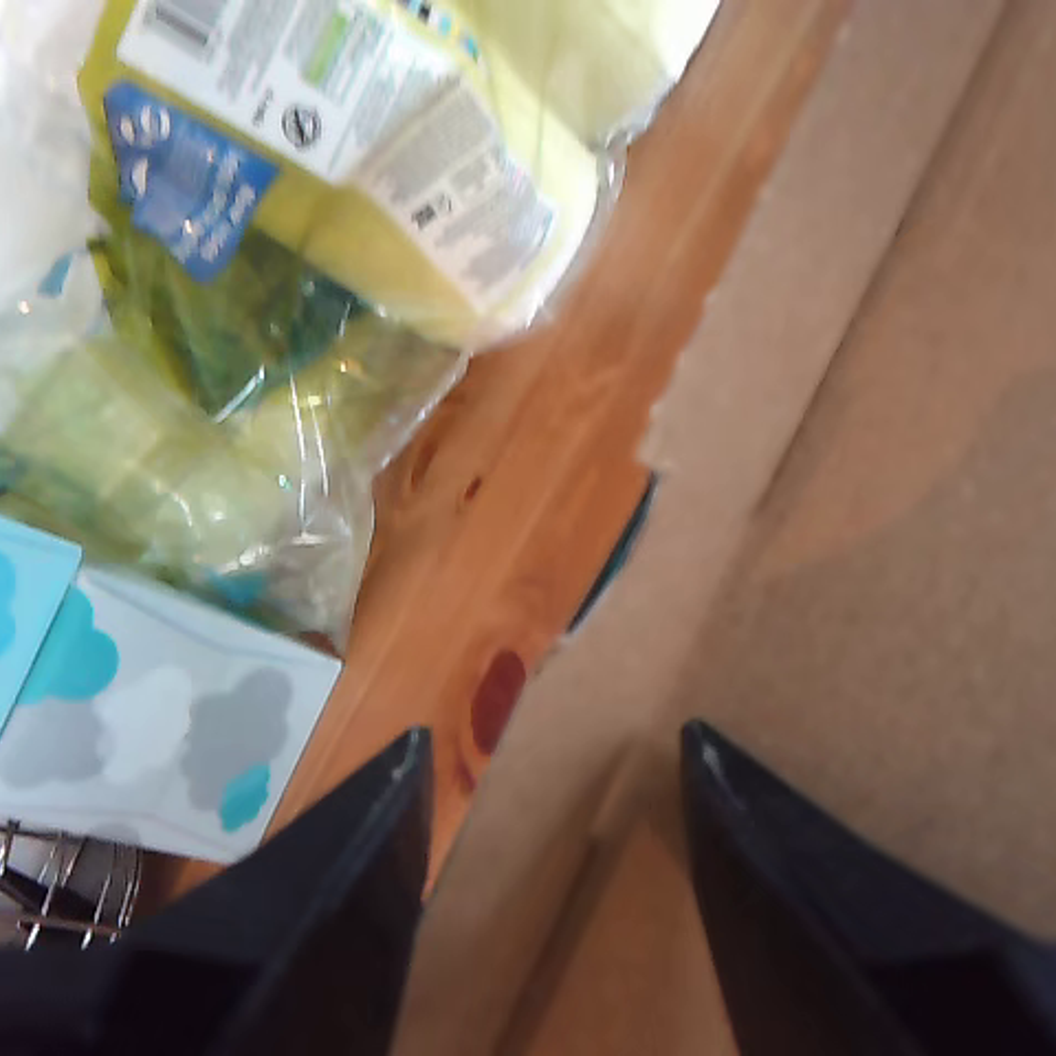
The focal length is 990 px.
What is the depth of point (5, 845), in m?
0.455
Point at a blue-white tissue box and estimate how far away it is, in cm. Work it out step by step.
Location: (163, 720)
Opposite edges: (30, 679), (281, 792)
Apparent span = √((281 − 30)² + (792 − 679)²) = 275 px
Real span ≈ 11.8 cm
Depth = focal length × real span ÷ apparent span = 990 × 11.8 ÷ 275 = 42.5 cm
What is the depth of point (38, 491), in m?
0.417
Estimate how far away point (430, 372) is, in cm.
43.9
